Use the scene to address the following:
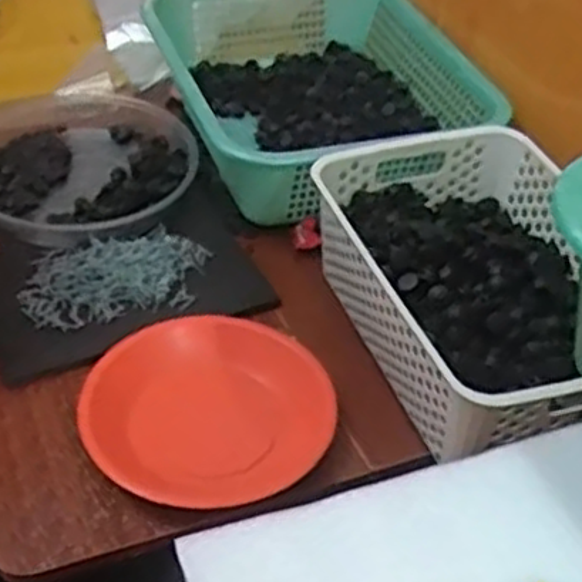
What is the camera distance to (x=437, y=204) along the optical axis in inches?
35.12

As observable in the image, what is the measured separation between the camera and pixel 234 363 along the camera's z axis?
758mm

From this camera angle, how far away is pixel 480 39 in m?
1.097

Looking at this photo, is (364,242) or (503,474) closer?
(503,474)

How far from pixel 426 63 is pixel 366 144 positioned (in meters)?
0.292

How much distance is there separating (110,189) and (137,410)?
27.7cm

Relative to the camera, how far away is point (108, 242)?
2.869 feet

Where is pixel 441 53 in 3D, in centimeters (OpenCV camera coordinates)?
(16.6, -26.1, 106.0)

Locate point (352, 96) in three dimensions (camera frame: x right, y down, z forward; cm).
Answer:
(7.0, -22.3, 109.4)

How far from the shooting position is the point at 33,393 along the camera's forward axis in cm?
75.2

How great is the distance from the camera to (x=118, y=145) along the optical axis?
3.477 feet

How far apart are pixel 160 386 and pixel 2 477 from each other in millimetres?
148

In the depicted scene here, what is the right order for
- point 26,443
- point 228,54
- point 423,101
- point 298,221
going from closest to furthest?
point 26,443 < point 298,221 < point 423,101 < point 228,54

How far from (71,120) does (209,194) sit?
226mm

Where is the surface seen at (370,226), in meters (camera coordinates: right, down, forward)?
(0.068, -0.054, 0.799)

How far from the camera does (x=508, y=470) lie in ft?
1.403

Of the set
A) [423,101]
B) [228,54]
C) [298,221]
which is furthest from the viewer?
[228,54]

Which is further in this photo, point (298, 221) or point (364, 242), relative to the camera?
point (298, 221)

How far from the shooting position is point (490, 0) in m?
1.092

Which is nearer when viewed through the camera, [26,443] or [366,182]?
[26,443]

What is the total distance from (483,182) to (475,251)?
0.140 metres

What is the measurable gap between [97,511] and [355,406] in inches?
9.80

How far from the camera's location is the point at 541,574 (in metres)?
0.383
